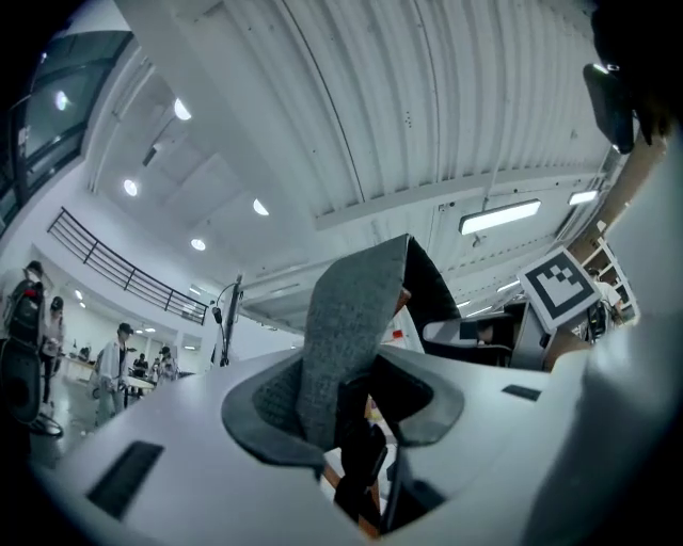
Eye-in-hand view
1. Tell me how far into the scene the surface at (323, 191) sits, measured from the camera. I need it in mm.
1268 millimeters
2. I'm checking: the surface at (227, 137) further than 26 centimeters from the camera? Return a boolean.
True
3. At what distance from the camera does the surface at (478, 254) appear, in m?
2.361 meters
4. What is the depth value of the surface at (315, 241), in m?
1.464 meters
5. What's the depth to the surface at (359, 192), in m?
1.309 meters
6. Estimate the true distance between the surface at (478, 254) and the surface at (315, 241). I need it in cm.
285.4 centimeters
